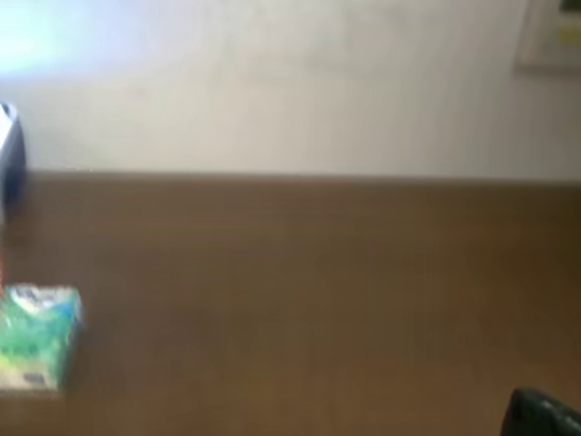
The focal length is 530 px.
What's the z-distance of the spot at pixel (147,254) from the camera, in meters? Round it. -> 0.46 m
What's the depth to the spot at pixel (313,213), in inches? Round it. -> 22 in
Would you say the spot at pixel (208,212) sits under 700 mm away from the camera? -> yep
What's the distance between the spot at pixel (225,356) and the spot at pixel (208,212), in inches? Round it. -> 9 in
